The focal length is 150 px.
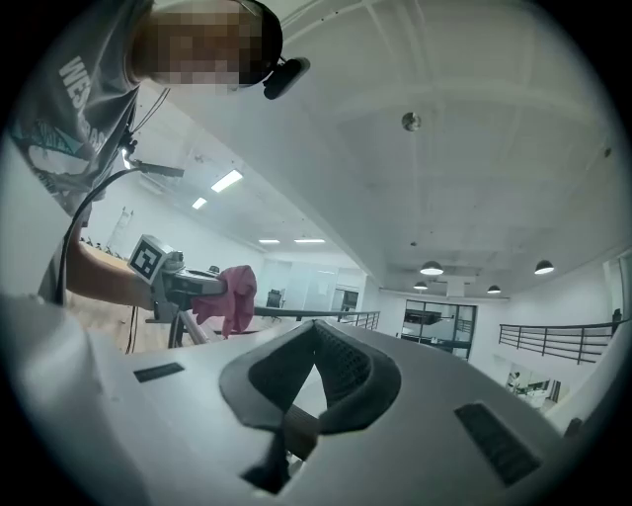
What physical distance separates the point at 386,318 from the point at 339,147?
7230mm

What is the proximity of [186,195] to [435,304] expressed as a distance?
11.449 m

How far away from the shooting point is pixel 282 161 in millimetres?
1273

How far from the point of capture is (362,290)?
4569mm

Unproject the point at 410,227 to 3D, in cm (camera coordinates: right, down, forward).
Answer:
(267.4, -64.9, 382.5)

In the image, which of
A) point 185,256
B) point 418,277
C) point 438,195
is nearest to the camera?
point 438,195

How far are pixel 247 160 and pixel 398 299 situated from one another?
7735 mm

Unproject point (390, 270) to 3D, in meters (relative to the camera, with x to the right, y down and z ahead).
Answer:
(3.669, 0.973, 6.914)

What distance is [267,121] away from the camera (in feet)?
3.541

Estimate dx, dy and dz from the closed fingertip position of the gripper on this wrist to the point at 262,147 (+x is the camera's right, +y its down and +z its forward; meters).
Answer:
(-0.450, -0.923, 0.972)

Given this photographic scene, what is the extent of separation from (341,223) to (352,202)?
67.2cm

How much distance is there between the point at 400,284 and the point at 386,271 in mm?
923

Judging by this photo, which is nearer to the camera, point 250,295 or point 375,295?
point 250,295

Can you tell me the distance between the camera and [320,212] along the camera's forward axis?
1.786 metres

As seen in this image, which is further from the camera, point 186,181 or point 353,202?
point 186,181

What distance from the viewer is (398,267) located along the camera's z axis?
668.4 centimetres

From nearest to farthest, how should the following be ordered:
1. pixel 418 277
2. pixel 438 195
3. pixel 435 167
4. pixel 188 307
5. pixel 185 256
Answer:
pixel 188 307, pixel 435 167, pixel 438 195, pixel 185 256, pixel 418 277

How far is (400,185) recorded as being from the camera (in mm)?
2665

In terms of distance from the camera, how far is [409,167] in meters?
2.204

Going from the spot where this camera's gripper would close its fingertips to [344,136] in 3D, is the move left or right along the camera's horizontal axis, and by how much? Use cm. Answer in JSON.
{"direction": "right", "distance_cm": 45.0}

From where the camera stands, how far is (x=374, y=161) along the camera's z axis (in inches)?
92.10

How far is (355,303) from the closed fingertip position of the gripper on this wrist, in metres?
8.699

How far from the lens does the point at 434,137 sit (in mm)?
1514

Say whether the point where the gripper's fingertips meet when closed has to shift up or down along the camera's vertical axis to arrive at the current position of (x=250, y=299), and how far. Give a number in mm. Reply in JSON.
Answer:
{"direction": "down", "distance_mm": 55}

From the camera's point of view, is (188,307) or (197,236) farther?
(197,236)

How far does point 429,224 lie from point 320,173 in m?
3.399

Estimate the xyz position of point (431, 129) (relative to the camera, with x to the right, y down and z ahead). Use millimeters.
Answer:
(1607, -1690, 1434)
